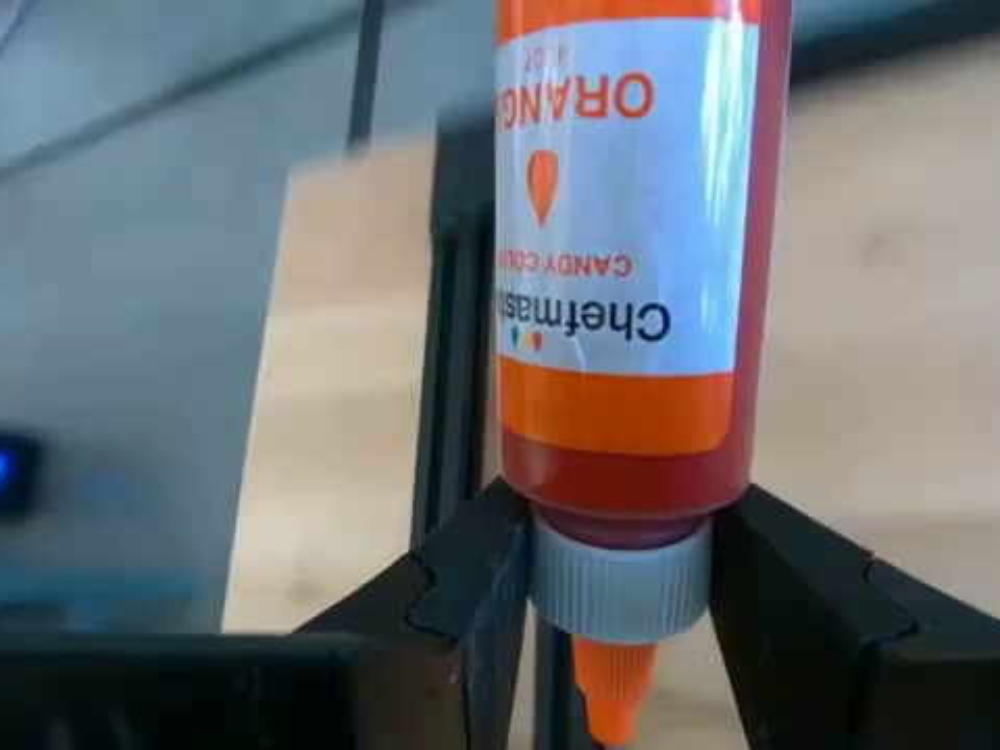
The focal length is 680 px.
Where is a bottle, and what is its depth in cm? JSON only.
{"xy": [638, 103], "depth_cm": 7.4}
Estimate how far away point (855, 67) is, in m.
0.28
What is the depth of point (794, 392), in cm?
25.0
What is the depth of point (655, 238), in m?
0.08
